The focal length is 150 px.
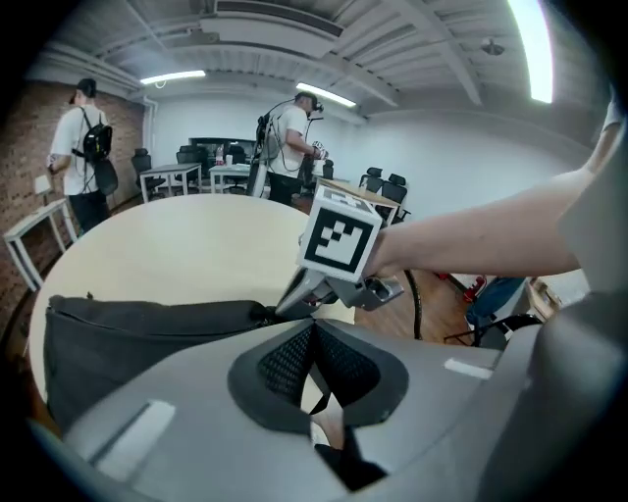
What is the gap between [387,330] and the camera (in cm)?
114.1

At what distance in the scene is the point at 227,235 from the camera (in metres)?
0.395

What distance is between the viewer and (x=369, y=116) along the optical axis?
2.892m

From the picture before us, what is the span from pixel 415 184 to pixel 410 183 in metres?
0.108

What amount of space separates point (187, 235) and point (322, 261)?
0.433m

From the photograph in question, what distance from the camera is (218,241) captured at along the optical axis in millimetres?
364

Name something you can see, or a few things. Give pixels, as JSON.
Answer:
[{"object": "zipper", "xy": [268, 315]}]

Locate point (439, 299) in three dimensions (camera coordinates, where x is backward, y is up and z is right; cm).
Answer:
(-151.5, -65.5, 159.2)

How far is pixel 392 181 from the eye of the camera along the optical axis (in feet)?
8.187

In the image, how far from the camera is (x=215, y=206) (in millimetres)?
554

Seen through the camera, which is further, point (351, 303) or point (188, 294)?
point (188, 294)

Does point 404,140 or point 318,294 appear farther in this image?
point 404,140

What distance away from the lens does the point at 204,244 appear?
13.37 inches

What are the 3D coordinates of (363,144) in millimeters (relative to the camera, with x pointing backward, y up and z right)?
(-3291, 2718, 1268)

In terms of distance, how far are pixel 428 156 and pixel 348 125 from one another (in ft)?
8.856

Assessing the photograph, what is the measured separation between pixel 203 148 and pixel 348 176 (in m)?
4.052

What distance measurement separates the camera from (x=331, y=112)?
113.59 inches

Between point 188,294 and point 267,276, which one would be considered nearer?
point 188,294
